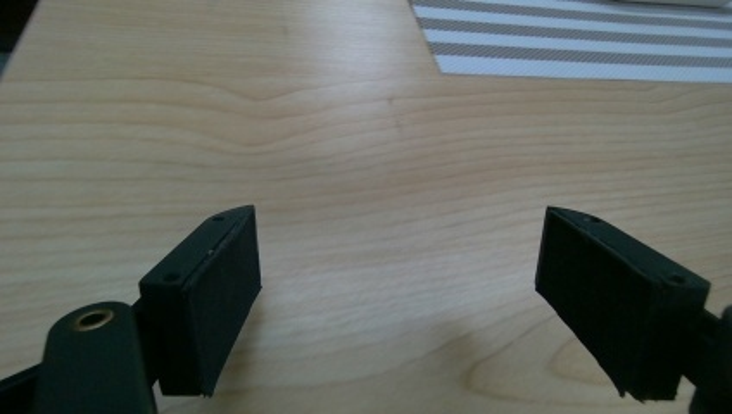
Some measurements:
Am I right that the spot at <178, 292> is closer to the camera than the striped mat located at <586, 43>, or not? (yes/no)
yes

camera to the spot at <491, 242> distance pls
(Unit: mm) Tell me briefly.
Approximately 136 mm.

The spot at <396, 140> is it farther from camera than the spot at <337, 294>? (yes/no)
yes

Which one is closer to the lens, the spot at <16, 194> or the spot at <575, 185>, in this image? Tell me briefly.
Should be the spot at <16, 194>.

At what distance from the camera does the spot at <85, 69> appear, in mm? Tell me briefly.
Its depth is about 148 mm.

